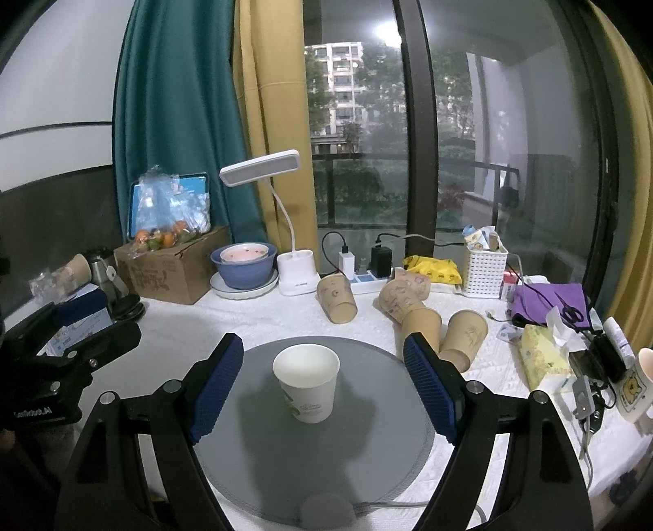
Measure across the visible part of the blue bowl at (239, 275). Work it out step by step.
Physical size ≈ 13.3 cm
Edge pixels: (217, 268), (273, 264)
Apparent size = √((273 - 217)² + (268 - 264)²) = 56 px
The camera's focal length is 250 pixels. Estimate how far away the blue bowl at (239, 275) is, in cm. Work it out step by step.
Distance = focal length · physical size / apparent size = 250 · 13.3 / 56 = 59.4 cm
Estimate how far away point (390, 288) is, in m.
0.468
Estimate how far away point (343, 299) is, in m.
0.463
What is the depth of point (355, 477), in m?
0.194
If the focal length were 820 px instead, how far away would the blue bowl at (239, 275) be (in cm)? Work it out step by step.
Distance = focal length · physical size / apparent size = 820 · 13.3 / 56 = 194.8 cm
